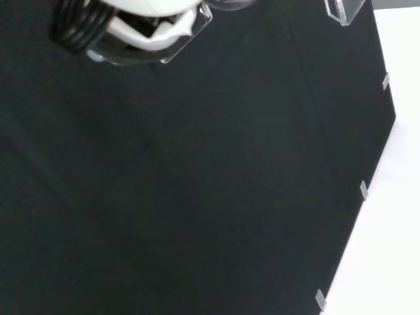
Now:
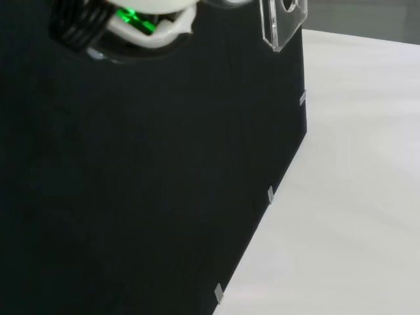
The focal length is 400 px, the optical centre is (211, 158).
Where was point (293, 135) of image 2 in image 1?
[381, 122]
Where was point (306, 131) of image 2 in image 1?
[395, 116]
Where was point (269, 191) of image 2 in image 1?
[361, 186]
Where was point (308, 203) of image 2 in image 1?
[409, 193]
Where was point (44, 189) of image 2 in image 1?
[128, 204]
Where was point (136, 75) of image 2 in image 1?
[202, 82]
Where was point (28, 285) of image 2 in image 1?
[125, 301]
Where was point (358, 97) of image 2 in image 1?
out of view
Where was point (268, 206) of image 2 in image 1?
[363, 202]
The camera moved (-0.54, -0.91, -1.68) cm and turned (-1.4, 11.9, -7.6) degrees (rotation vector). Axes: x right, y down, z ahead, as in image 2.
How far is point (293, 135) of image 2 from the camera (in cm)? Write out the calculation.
Same point in image 1: (381, 122)
Lens distortion: small
Corrected for the turn = (381, 122) rotated by (1.4, -11.9, 7.6) degrees = (294, 131)
Parallax in y = 131 - 135 = -4 px, too small to triangulate
Depth by eye ≈ 100.2 cm
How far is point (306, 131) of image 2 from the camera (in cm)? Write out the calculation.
Same point in image 1: (395, 116)
Lens distortion: small
Corrected for the turn = (395, 116) rotated by (1.4, -11.9, 7.6) degrees = (307, 127)
Parallax in y = 127 - 131 = -4 px, too small to triangulate
Depth by eye ≈ 108.3 cm
